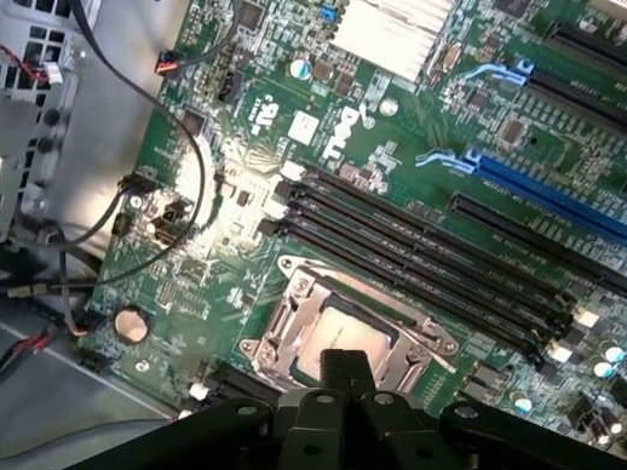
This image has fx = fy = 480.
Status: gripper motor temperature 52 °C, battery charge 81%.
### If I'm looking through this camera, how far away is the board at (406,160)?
9.0 inches.

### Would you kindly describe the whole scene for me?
The photo looks down at a green circuit board inside a metal computer case, with a processor, long slots and a silver heatsink on it. Several cables run along the left side. Part of a black gripper is visible at the bottom.

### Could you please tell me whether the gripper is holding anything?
The gripper does not appear to be holding anything.

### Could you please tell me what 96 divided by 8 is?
It is 12.

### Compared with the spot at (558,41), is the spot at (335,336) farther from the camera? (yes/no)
Yes.

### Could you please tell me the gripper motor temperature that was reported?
52 °C

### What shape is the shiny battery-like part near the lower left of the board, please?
It is round, like a coin.

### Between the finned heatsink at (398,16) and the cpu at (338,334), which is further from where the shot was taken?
The cpu.

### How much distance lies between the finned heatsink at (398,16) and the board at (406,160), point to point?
2.5 inches.

